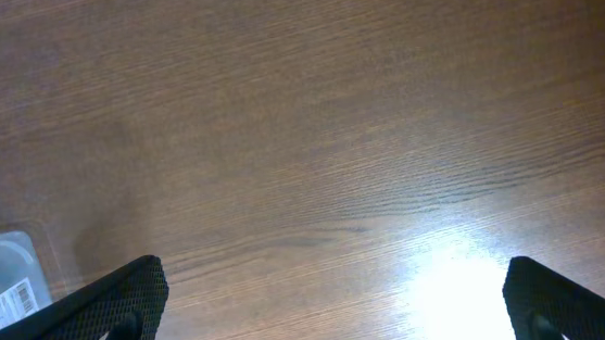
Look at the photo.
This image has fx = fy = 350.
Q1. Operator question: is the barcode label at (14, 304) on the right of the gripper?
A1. Nope.

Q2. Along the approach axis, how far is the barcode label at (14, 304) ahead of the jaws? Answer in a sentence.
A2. Depth-wise, along the approach, the barcode label at (14, 304) lies in front of the fingers by 14.1 centimeters.

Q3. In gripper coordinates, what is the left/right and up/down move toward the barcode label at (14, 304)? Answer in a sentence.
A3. In the tool frame, pointing the fingers straight at the barcode label at (14, 304) calls for a shift of 27.2 centimeters left and 17.6 centimeters down.

